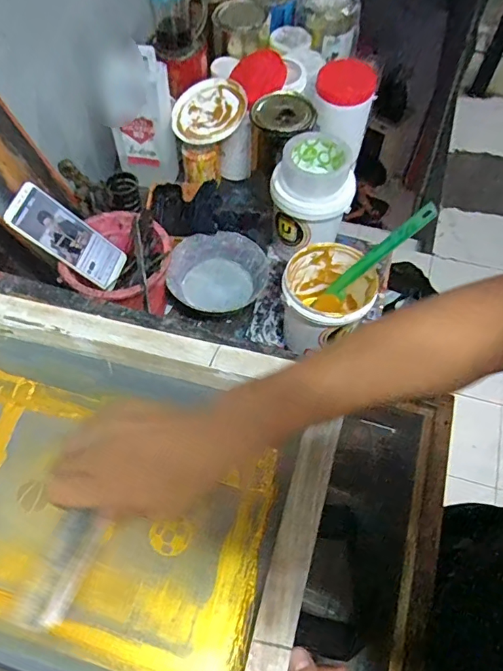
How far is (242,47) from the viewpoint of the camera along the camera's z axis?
3.278 feet

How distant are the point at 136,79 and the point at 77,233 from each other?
29.3cm

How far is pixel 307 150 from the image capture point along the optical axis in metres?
0.763

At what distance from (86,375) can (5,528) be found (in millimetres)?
175

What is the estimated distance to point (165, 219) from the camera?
829mm

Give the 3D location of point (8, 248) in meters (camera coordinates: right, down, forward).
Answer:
(-0.338, -0.113, 0.658)

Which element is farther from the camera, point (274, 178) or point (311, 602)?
point (274, 178)

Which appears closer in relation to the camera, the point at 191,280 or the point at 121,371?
the point at 121,371

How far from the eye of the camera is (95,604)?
356 millimetres

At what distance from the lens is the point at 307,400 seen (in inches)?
13.21

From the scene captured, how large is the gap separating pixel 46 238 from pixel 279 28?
0.671 meters

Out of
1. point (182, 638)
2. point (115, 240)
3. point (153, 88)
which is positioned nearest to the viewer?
point (182, 638)

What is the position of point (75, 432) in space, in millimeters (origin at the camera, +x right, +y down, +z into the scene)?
(-133, 75, 332)

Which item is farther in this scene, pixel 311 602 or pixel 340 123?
pixel 340 123

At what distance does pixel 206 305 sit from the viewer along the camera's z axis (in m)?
0.765

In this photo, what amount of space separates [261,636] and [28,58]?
0.875 m

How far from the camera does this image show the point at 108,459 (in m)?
0.303

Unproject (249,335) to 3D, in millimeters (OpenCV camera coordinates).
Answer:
(-4, 7, 742)

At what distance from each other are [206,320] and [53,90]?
0.443m

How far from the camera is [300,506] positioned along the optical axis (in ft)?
1.200

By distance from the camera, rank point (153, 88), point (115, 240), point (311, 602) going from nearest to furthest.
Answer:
point (311, 602)
point (115, 240)
point (153, 88)

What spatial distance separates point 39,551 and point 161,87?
0.732 meters

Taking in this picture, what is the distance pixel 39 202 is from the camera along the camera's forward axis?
64.3 centimetres
